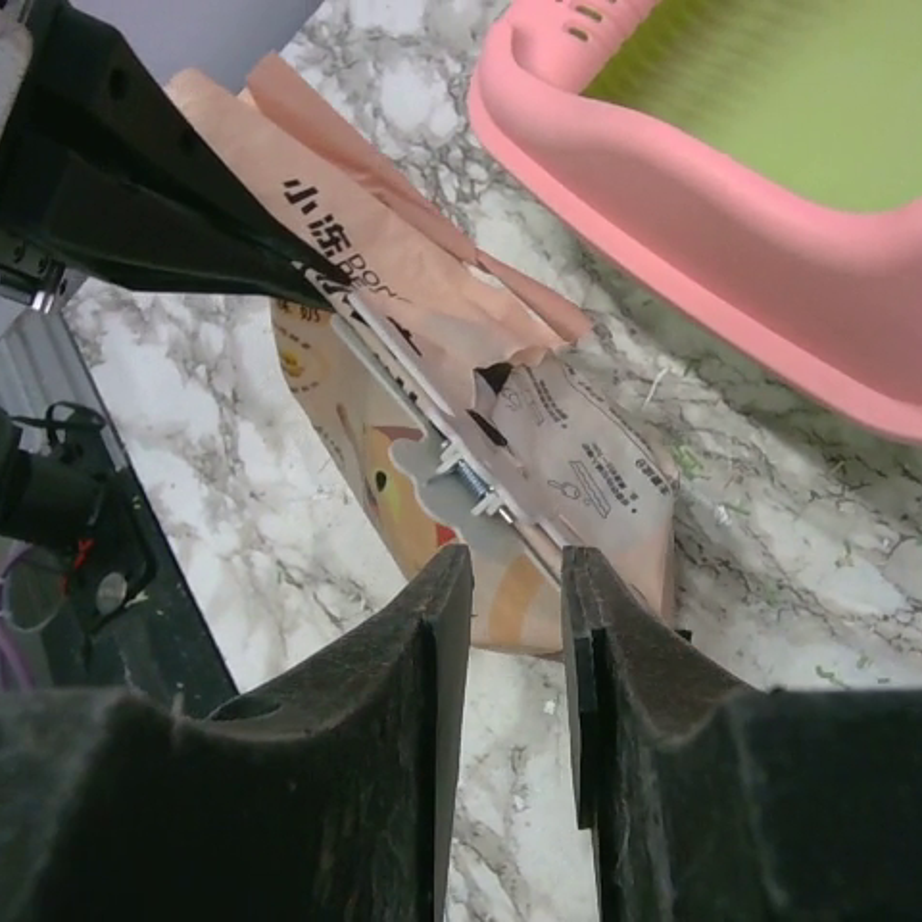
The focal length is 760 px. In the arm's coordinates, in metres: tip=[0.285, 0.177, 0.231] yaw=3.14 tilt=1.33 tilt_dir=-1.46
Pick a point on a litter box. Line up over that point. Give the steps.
Litter box: at (677, 139)
Spot straight below the gripper: (743, 687)
Error right in the image ≈ 0.029 m (measured parallel to the ground, though from here the point appears left of the landing spot)
Error up in the image ≈ 0.161 m
Image right, in the arm's axes = (cos(yaw), sin(yaw)) = (cos(3.14), sin(3.14)) = (-1.000, 0.002)
Image up, in the arm's axes = (-sin(yaw), cos(yaw)) = (-0.002, -1.000)
Move = error right * image right + error up * image up = 0.029 * (-1.000, 0.002) + 0.161 * (-0.002, -1.000) = (-0.029, -0.161) m
Target = tip + move = (0.285, 0.177) + (-0.029, -0.161) = (0.256, 0.016) m
Length of the move = sqrt((-0.029)^2 + (-0.161)^2) = 0.164 m
Lined up before moving (within 0.02 m)? 0.164 >= 0.02, so no
